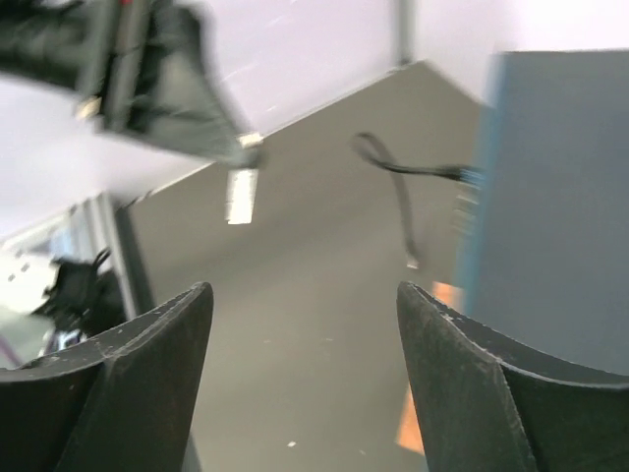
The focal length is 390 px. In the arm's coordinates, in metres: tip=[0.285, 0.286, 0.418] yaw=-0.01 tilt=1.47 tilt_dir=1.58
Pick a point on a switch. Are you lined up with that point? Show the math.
Switch: at (560, 197)
Spot straight below the gripper: (355, 435)
Error right in the image ≈ 0.163 m
Error up in the image ≈ 0.105 m
Image right, in the arm's axes = (cos(yaw), sin(yaw)) = (cos(-0.01), sin(-0.01)) = (1.000, -0.010)
Image up, in the arm's axes = (-sin(yaw), cos(yaw)) = (0.010, 1.000)
Move = error right × image right + error up × image up = 0.163 × (1.000, -0.010) + 0.105 × (0.010, 1.000) = (0.164, 0.103) m
Target = tip + move = (0.285, 0.286) + (0.164, 0.103) = (0.449, 0.389) m
Distance to move = √(0.164² + 0.103²) = 0.194 m
Lined up (within 0.02 m)? 0.194 ≥ 0.02, so no
